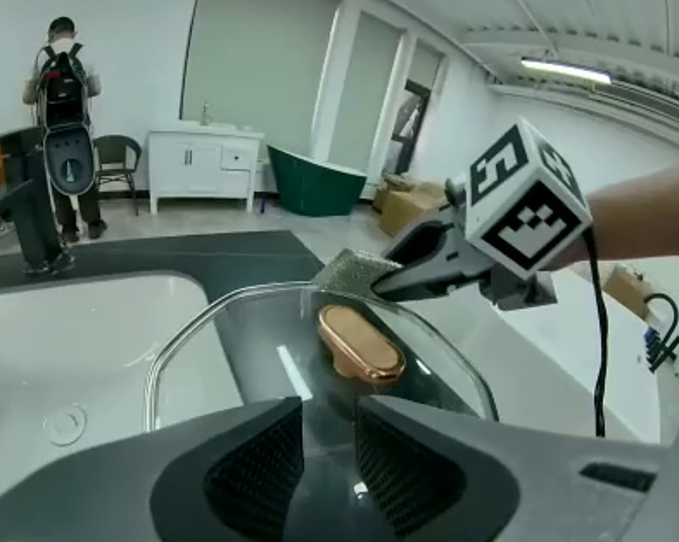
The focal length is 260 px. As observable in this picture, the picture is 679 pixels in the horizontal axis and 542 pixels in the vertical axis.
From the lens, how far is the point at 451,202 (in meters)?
0.213

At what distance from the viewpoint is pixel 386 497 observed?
3.23 inches

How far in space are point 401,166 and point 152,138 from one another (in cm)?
351.2

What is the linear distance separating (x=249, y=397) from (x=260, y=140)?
2.609m

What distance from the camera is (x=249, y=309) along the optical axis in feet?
0.919

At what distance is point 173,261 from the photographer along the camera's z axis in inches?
13.11

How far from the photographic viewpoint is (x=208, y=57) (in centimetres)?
205.6

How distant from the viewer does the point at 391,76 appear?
308.0cm

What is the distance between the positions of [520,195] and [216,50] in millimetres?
3256

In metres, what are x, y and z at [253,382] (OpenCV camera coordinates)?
(-0.074, 0.096, 0.207)

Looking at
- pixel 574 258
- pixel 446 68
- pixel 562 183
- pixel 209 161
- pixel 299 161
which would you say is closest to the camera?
pixel 562 183

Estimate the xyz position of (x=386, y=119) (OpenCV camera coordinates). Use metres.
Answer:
(0.668, -2.148, 3.367)

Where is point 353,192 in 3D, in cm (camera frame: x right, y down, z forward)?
(16.8, -95.5, 307.3)

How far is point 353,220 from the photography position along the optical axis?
3.126 meters

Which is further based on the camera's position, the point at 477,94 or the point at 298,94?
the point at 477,94

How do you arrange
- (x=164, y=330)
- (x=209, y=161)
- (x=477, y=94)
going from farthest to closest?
1. (x=477, y=94)
2. (x=209, y=161)
3. (x=164, y=330)

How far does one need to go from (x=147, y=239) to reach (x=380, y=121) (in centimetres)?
377.4

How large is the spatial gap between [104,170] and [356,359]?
296.7cm

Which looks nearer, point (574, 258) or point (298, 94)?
point (574, 258)

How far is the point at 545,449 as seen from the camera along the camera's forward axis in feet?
0.168

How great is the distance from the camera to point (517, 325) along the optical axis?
0.744m

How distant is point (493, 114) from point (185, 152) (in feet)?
16.484

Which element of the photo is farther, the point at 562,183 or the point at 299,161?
the point at 299,161
